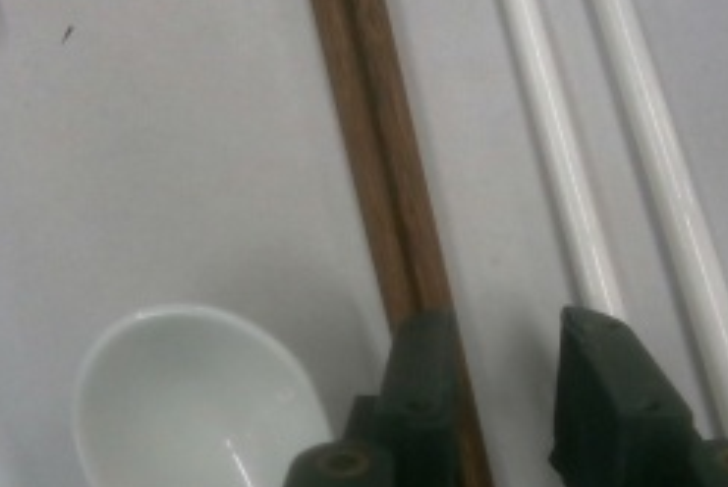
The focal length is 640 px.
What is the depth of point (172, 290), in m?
0.124
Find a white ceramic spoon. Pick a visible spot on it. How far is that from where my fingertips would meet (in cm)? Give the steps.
Where the fingertips would meet: at (500, 354), depth ≈ 11.2 cm
White ceramic spoon: at (196, 405), depth ≈ 10.7 cm
Forward = object depth - fingertip depth = 10.7 - 11.2 = -0.5 cm
Right of the fingertips ≈ -5.1 cm
Down from the fingertips ≈ 0.8 cm
Total distance = sqrt(forward^2 + right^2 + down^2) = sqrt((-0.5)^2 + (-5.1)^2 + 0.8^2) = 5.2 cm
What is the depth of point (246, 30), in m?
0.126
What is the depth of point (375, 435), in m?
0.073
